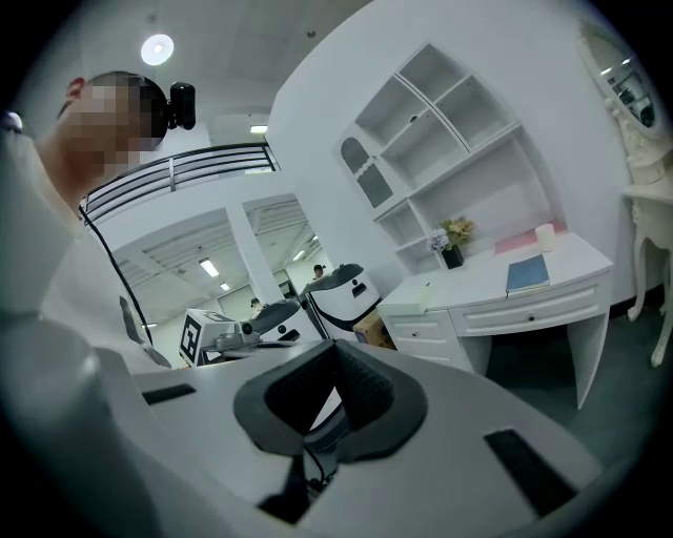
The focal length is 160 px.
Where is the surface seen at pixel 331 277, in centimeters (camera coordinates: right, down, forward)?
(-4.2, 11.7, 134.0)

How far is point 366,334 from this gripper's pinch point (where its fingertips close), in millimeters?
952

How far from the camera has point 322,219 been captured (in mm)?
1952

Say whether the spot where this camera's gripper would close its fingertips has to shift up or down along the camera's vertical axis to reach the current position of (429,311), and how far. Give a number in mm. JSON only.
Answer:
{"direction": "down", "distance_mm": 152}

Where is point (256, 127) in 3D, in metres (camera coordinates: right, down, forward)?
(-1.776, -3.015, 2.646)

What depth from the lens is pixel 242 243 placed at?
5.593 feet

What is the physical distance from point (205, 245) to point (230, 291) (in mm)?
2472

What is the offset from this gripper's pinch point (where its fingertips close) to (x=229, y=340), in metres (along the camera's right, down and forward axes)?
(-0.127, 0.044, 0.060)

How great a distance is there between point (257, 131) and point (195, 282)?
4.16m

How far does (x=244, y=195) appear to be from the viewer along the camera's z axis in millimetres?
1839

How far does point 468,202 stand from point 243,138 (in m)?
4.08

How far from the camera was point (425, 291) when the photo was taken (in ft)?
2.14

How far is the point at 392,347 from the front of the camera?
3.306 feet

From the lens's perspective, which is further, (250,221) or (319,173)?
(250,221)

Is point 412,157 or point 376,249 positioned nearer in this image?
point 412,157

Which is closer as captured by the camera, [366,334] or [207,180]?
[366,334]

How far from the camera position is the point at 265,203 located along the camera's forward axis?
210.4 cm

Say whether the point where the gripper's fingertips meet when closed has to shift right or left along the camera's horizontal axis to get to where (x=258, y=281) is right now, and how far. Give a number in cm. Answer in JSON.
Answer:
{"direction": "left", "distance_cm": 88.2}

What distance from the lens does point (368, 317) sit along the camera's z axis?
1078 millimetres

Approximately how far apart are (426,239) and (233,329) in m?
0.97

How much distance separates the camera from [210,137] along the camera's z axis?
223.5cm

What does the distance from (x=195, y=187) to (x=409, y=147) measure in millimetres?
2381

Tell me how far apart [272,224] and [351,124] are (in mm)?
2685

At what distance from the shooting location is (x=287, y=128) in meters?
1.77

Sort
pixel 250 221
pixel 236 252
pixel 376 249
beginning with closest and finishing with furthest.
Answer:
pixel 376 249, pixel 250 221, pixel 236 252

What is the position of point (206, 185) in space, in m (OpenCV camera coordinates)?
(-1.673, -1.015, 1.590)

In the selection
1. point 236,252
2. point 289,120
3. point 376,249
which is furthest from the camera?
point 236,252
